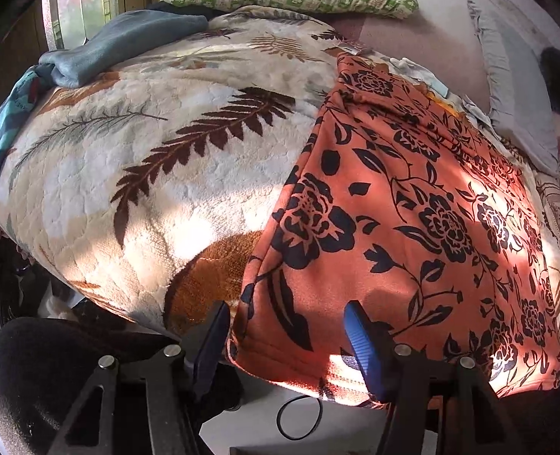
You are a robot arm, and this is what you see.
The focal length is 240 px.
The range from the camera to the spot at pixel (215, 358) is 8.2 centimeters.
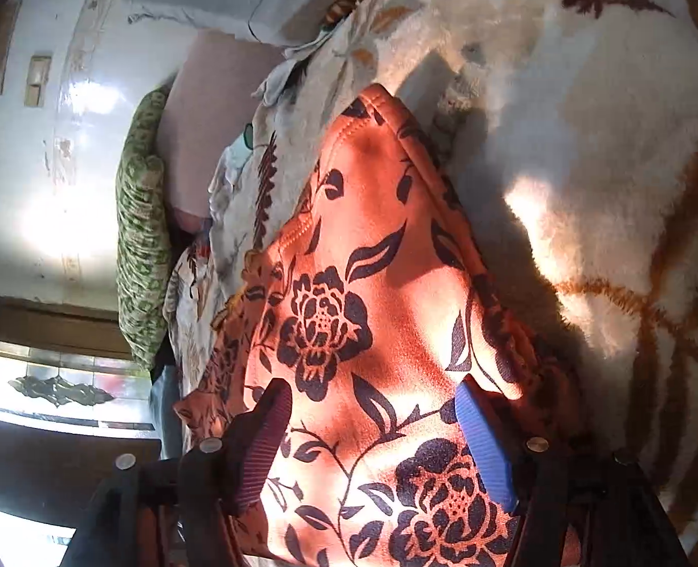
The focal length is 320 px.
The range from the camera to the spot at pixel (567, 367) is 8.1 centimeters.
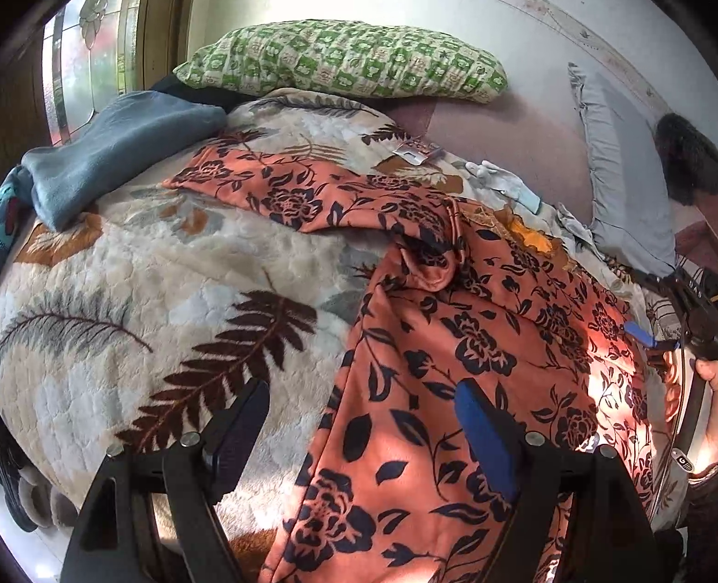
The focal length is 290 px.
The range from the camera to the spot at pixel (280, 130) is 41.5 centimeters.
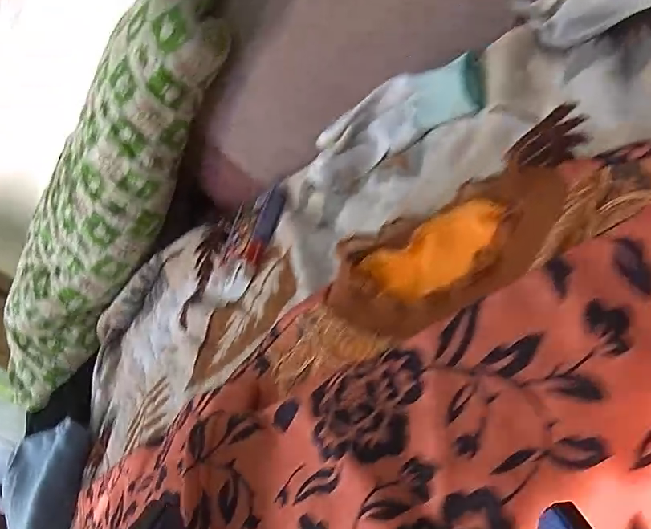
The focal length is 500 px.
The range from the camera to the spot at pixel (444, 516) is 19.3 centimeters.
